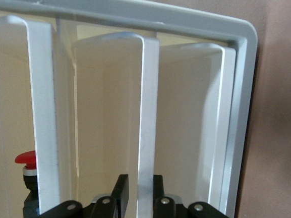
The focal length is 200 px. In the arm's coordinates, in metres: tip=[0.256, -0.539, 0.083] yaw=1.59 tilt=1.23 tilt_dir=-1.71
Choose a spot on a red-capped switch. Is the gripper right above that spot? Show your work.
Red-capped switch: pixel (25, 159)
Spot straight below the gripper: (202, 185)
Offset right in the image ≈ -0.029 m
Offset up in the image ≈ 0.031 m
Image right, in the arm's axes = (cos(yaw), sin(yaw)) = (cos(1.59), sin(1.59)) = (-0.019, 1.000)
Image up, in the arm's axes = (-sin(yaw), cos(yaw)) = (-1.000, -0.019)
Move = offset right × image right + offset up × image up = -0.029 × (-0.019, 1.000) + 0.031 × (-1.000, -0.019) = (-0.030, -0.030) m
Target = tip + move = (0.256, -0.539) + (-0.030, -0.030) = (0.226, -0.569) m
Length of the move = √((-0.030)² + (-0.030)²) = 0.042 m
Lined up (within 0.02 m)? 0.042 ≥ 0.02, so no
